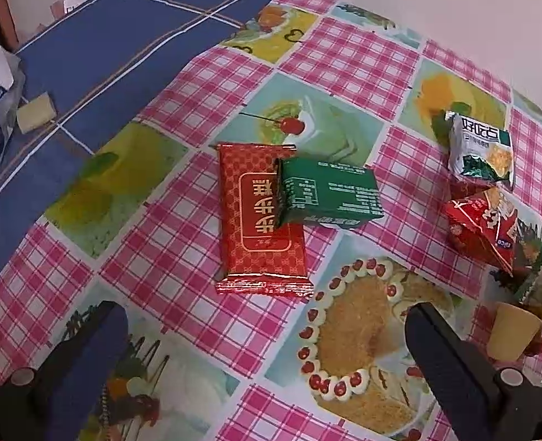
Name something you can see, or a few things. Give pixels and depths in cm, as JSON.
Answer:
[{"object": "flat red foil packet", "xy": [262, 216], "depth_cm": 22.4}]

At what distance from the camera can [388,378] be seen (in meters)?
0.192

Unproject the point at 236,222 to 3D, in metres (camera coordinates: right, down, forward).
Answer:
(-0.022, 0.001, 0.219)

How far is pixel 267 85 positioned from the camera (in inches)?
11.69

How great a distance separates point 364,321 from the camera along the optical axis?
0.685ft

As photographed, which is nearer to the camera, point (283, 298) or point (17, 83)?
point (283, 298)

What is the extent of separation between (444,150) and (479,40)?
181 mm

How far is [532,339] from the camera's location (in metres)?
0.186

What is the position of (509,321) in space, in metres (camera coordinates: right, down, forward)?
(0.163, 0.070, 0.184)

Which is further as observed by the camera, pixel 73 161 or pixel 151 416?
pixel 73 161

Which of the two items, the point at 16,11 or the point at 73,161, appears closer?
the point at 73,161

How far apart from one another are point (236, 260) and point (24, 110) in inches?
9.97

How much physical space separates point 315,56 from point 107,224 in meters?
0.259

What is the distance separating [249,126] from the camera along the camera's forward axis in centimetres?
27.2

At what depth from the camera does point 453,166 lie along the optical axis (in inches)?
10.27

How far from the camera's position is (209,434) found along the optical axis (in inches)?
6.69

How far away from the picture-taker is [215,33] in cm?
33.2

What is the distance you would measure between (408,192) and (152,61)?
273 millimetres
